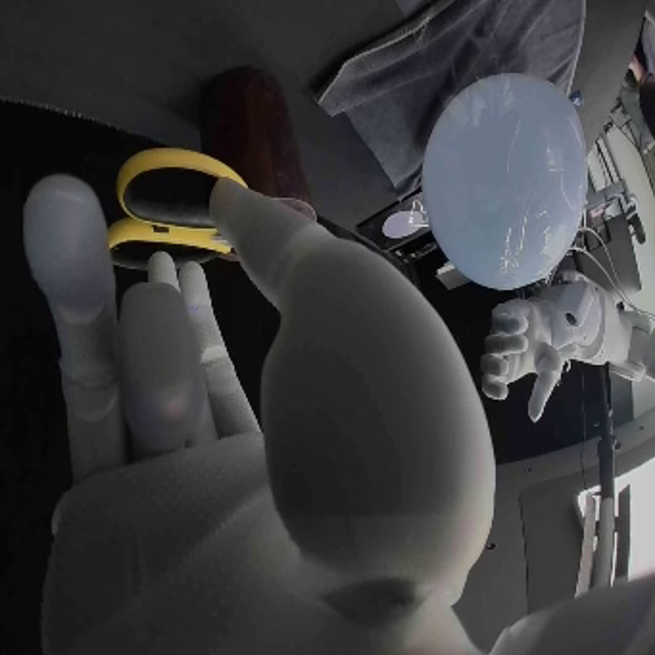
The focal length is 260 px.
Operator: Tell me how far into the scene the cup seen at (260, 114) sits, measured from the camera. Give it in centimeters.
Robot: I'd say 15cm.
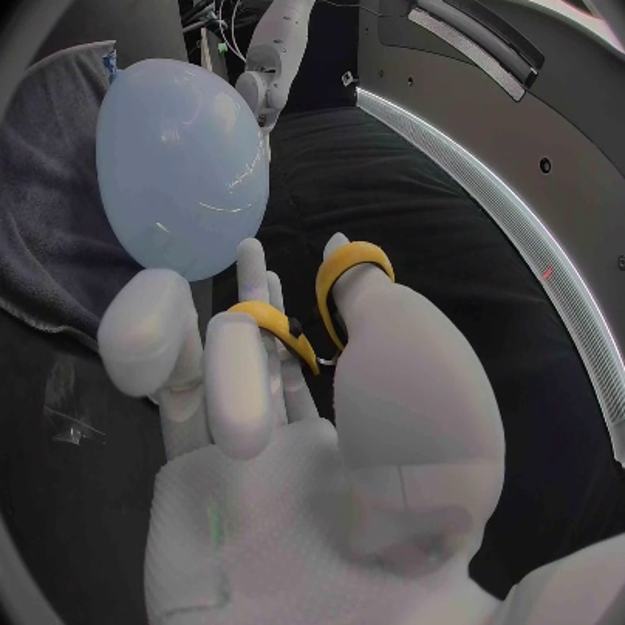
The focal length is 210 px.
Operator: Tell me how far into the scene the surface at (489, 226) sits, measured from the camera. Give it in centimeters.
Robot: I'd say 96cm.
